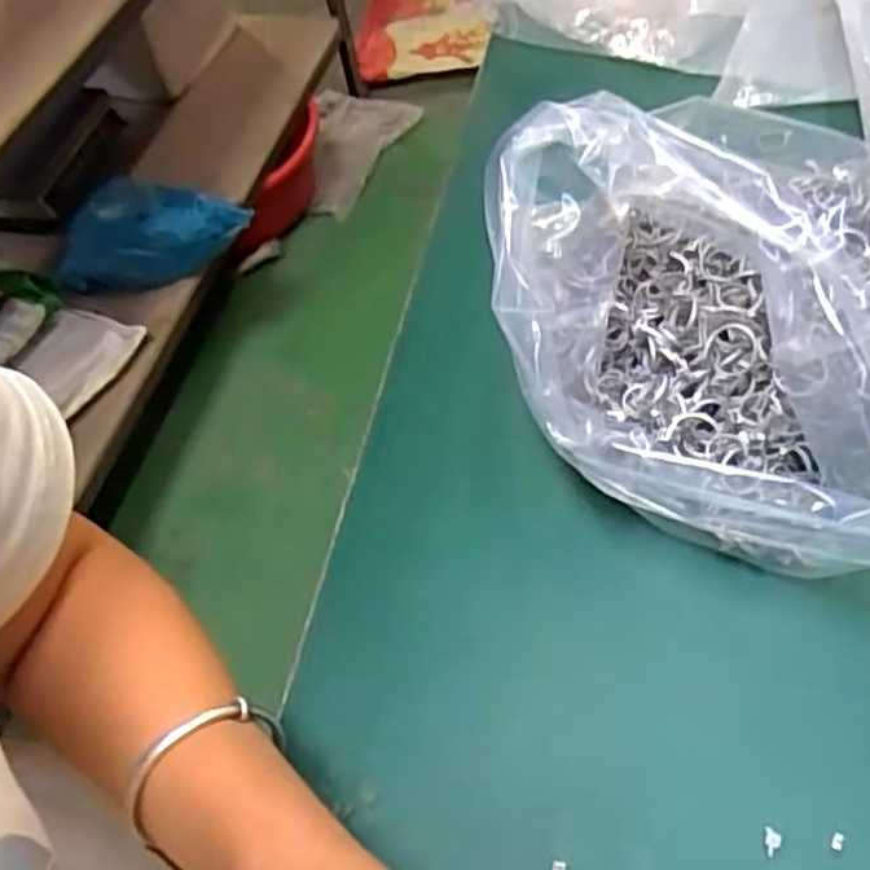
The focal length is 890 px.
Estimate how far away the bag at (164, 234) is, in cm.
137.2
